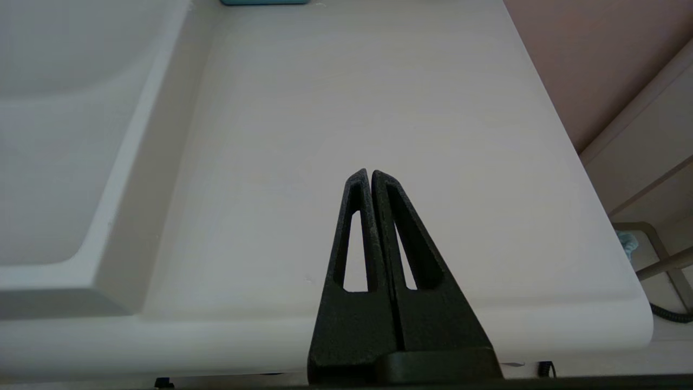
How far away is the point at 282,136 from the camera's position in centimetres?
34.1

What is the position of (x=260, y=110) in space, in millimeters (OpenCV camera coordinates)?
(-91, -90, 359)

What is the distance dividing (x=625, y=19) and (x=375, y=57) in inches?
19.00

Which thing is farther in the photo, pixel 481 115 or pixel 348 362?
pixel 481 115

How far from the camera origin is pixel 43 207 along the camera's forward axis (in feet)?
1.157

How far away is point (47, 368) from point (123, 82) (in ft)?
1.094

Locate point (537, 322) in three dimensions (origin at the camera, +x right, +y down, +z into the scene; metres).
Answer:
(0.136, 0.090, 0.249)

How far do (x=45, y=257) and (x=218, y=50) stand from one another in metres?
0.277

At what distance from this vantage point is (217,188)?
0.310m

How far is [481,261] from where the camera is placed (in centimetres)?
27.5

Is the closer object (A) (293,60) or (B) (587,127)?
(A) (293,60)

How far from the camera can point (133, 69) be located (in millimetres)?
425

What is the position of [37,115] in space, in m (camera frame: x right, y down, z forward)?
(-0.405, -0.107, 0.446)

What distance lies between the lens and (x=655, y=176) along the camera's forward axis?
68.1 centimetres

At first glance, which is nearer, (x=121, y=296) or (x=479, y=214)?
(x=121, y=296)

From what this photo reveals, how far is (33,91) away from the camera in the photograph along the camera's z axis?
1.488 ft

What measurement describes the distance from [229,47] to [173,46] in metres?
0.101

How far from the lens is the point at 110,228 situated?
9.04 inches

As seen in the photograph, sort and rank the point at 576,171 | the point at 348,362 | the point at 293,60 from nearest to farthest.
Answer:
the point at 348,362, the point at 576,171, the point at 293,60

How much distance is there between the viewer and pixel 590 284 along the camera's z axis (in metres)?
0.265

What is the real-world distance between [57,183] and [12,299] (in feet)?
0.627

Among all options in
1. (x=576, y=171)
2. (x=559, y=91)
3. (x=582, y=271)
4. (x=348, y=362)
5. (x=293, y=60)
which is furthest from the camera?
(x=559, y=91)

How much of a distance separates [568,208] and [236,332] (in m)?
0.289
